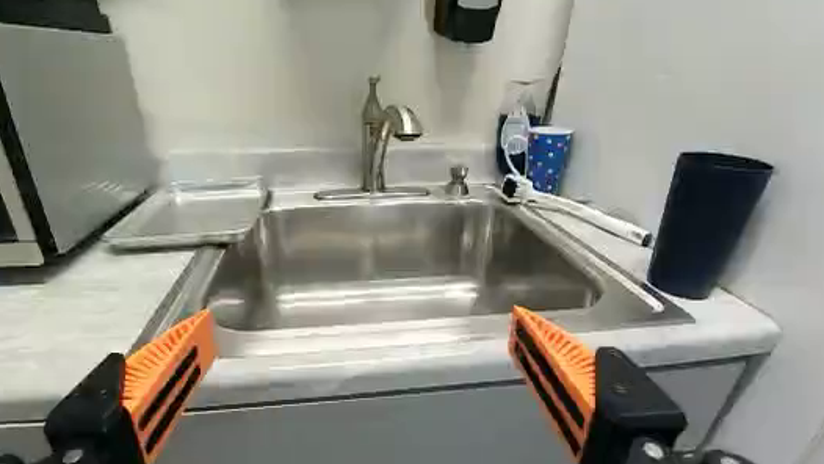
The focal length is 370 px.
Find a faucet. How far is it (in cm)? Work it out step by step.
Position in the image: (373, 116)
Edge pixels: (367, 95), (371, 193)
Size in pixels = √((371 - 367)² + (193 - 95)²) = 98 px
Physical size ≈ 20.2 cm
Distance = focal length · physical size / size in pixels = 370 · 20.2 / 98 = 76.3 cm
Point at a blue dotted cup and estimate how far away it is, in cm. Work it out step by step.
Position in the image: (549, 140)
Edge pixels: (528, 154), (567, 162)
Size in pixels = √((567 - 528)² + (162 - 154)²) = 40 px
Physical size ≈ 7.8 cm
Distance = focal length · physical size / size in pixels = 370 · 7.8 / 40 = 72.2 cm
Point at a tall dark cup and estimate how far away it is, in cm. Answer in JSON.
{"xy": [715, 190], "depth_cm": 40.5}
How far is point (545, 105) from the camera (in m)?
0.86
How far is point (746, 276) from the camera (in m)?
0.45
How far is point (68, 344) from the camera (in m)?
0.40
